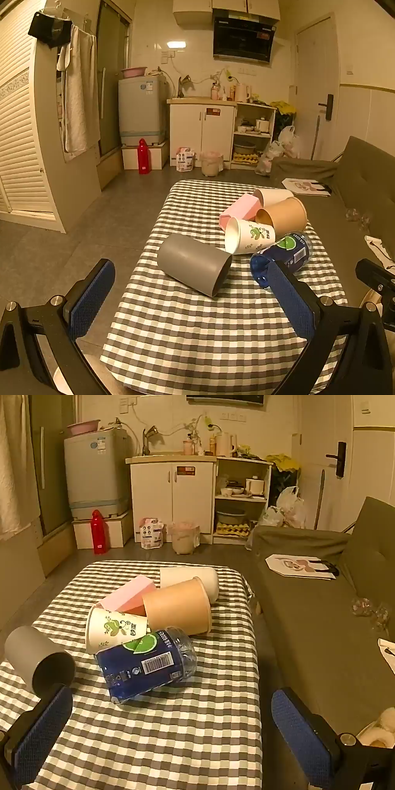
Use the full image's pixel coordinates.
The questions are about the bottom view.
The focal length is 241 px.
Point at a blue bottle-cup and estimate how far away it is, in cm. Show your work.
Location: (148, 664)
Endpoints: (105, 679), (192, 648)
Span in pixels = √((192 - 105)² + (679 - 648)²) = 92 px
Real span ≈ 10.5 cm
Distance = focal length × real span / span in pixels = 241 × 10.5 / 92 = 27.5 cm
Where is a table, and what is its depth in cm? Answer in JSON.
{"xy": [157, 764], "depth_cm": 21.5}
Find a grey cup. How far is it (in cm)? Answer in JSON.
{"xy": [39, 659], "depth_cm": 24.4}
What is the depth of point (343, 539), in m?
0.995
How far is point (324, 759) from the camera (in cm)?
5.8
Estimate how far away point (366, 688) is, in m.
0.484
